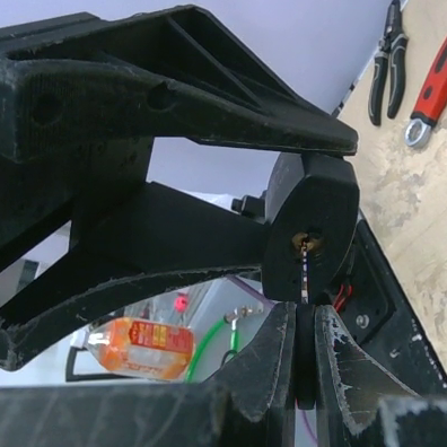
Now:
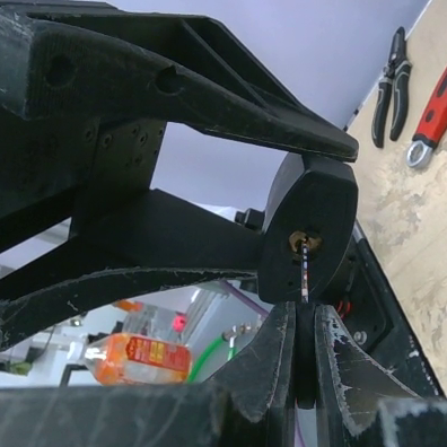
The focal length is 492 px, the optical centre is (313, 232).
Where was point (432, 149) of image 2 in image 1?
[431, 127]
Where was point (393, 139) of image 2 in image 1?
[390, 117]
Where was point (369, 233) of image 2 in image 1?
[369, 214]
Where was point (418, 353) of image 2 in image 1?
[421, 337]
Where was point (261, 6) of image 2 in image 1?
out of view
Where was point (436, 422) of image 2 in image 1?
on the gripper
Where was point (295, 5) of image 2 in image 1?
out of view
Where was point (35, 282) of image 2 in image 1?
moved
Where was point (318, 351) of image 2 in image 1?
on the gripper
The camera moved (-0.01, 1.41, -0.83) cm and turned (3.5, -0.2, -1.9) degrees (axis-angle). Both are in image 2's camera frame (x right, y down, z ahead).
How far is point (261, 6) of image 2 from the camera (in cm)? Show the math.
Same point in image 1: out of view, so can't triangulate
Depth ≈ 63.9 cm
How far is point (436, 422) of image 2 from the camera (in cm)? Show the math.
Same point in image 1: it moves with the camera, so can't triangulate
Depth ≈ 3.1 cm
